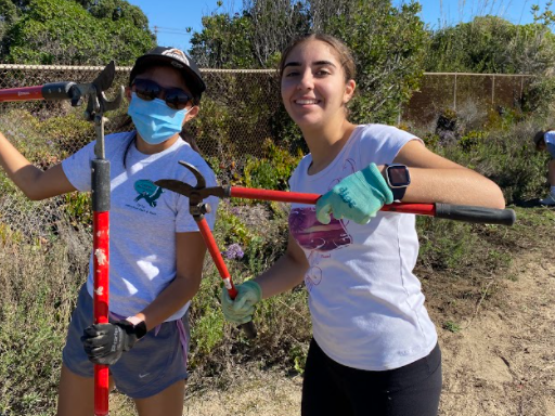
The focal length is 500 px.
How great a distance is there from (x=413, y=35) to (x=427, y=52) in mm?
5226

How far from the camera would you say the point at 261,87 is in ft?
24.0

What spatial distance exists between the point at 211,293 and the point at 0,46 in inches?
661

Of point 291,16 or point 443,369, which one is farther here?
point 291,16

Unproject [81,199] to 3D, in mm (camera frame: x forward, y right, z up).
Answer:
(4663, -1848, 77)

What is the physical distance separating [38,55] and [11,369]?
358 inches

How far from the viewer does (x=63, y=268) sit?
3272 mm

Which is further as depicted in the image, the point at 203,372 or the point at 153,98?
the point at 203,372

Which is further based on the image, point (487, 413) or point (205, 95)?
point (205, 95)

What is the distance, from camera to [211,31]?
8.92 meters

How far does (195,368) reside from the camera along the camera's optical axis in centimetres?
327

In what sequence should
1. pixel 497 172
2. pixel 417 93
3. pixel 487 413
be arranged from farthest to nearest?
pixel 417 93
pixel 497 172
pixel 487 413

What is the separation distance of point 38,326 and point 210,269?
4.13 ft

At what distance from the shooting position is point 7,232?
3.67 meters

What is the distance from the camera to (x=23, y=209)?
437 cm

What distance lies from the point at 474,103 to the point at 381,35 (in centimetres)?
540

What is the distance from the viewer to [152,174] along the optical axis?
5.70 ft

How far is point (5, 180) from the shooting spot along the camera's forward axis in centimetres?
501

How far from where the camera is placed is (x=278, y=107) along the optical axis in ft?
24.4

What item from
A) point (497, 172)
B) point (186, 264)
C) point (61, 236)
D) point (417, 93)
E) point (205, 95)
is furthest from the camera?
point (417, 93)

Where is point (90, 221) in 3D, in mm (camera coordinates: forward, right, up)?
(4630, -1753, -127)

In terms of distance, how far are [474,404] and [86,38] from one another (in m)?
10.2

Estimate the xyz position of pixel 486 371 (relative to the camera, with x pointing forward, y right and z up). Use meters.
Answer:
(3.59, 1.46, -1.14)
